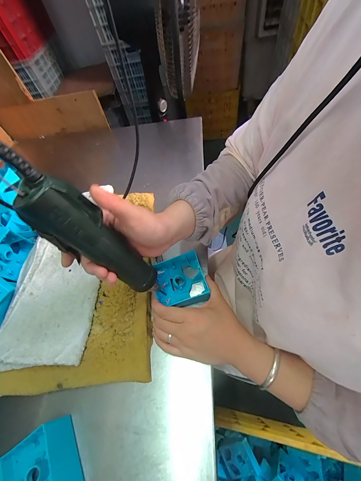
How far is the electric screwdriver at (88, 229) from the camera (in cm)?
24.2
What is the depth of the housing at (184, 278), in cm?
38.2
